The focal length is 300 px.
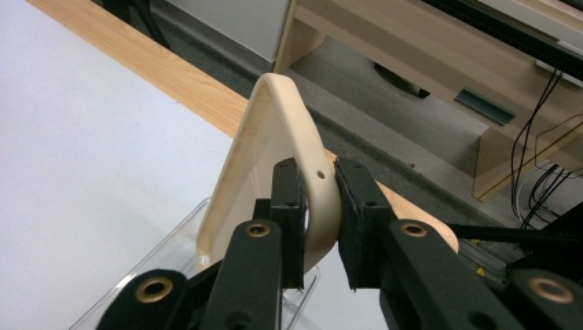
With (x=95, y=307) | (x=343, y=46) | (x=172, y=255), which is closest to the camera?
(x=95, y=307)

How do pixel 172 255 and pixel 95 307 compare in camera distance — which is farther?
pixel 172 255

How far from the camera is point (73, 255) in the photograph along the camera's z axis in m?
0.237

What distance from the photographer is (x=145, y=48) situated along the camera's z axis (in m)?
0.463

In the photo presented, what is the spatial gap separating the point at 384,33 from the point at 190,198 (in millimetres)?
1158

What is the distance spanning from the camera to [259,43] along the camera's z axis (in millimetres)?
1501

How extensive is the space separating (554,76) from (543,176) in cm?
53.8

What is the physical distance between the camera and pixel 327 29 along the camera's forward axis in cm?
130.5

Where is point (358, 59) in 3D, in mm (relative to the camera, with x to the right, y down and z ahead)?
(449, -698, 1988)

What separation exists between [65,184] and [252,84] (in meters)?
1.319

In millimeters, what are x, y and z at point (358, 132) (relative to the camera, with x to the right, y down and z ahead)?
(338, -159, 1499)

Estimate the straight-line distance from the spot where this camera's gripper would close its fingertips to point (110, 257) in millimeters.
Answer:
215

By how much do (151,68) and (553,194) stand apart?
1889 mm

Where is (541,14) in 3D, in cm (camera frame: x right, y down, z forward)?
(75.5, -45.3, 89.6)

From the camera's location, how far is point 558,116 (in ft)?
3.408

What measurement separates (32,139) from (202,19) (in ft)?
5.014

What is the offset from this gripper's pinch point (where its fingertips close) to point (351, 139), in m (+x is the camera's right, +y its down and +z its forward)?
(0.284, -0.127, 1.337)

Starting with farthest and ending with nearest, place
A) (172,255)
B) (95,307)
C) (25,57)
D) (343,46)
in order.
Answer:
(343,46) → (25,57) → (172,255) → (95,307)

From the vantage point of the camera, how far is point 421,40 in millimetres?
1135

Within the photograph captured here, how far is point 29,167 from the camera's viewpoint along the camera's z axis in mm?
273

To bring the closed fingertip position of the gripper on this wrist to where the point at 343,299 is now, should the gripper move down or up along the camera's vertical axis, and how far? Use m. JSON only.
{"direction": "down", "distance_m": 0.118}

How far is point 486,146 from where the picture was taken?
1.606 meters

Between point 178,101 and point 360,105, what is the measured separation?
1.381m

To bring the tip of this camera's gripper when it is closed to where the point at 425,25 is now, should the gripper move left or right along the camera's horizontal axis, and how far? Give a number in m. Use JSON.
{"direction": "right", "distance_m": 0.490}

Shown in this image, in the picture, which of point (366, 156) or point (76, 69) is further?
point (366, 156)

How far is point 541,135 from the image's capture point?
3.621 ft

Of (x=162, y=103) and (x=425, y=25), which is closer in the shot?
(x=162, y=103)
